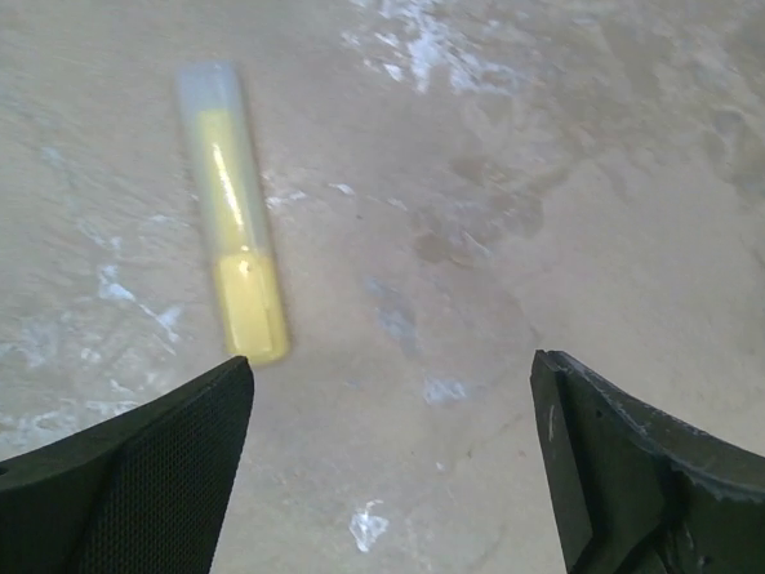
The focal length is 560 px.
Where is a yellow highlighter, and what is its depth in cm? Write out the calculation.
Pixel: (210, 103)
Edges: (204, 63), (262, 362)
Size in the image = √((262 - 204)² + (362 - 63)²) = 305 px
Real size ≈ 11.7 cm
Distance from the camera = focal length × real size / size in the image = 560 × 11.7 / 305 = 21.5 cm
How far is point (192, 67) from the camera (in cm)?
21.7
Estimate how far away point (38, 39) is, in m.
0.208
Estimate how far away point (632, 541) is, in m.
0.080
